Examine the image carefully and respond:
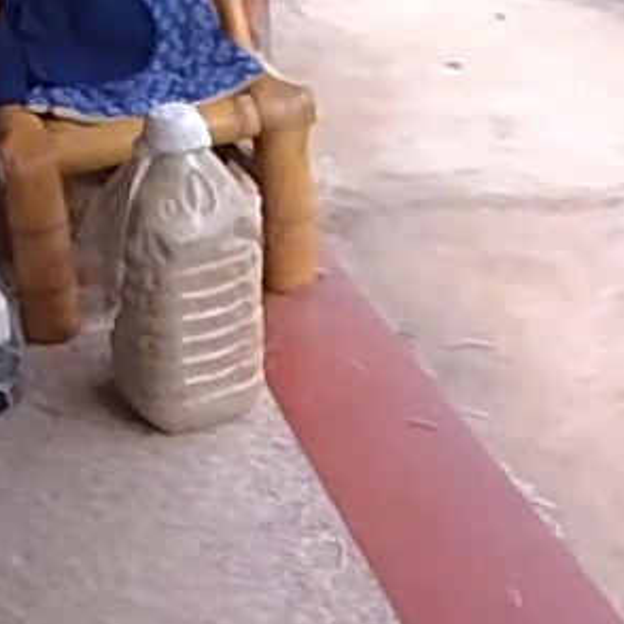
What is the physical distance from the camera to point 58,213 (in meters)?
1.63

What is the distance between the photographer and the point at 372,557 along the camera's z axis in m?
1.34

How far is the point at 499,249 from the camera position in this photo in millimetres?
2013

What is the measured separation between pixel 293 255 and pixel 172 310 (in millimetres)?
385

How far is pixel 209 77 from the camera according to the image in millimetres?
1817

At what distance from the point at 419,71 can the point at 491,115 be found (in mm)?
267

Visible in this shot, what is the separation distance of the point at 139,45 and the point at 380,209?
503 millimetres

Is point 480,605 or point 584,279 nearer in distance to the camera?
point 480,605

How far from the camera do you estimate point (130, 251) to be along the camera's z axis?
1443mm

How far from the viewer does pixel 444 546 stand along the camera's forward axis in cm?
134.8

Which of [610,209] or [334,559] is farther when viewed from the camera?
[610,209]

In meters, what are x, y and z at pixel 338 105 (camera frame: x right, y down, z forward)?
(0.055, -0.437, 2.619)

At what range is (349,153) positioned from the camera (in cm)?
234.6

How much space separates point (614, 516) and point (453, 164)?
1.05 metres

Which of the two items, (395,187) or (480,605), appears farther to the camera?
(395,187)

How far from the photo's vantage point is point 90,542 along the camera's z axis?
137.7cm

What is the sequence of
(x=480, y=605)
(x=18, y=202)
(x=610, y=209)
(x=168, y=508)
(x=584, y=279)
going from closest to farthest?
(x=480, y=605) < (x=168, y=508) < (x=18, y=202) < (x=584, y=279) < (x=610, y=209)

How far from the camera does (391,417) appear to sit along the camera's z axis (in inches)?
60.86

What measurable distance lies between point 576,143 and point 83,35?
1126mm

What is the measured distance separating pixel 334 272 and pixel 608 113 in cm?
111.8

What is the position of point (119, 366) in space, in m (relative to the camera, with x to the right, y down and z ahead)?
(-0.245, 0.069, 1.554)

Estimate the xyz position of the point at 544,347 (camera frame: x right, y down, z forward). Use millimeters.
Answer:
(332, 50, 1799)

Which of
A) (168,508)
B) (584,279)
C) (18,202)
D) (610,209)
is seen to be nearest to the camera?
(168,508)
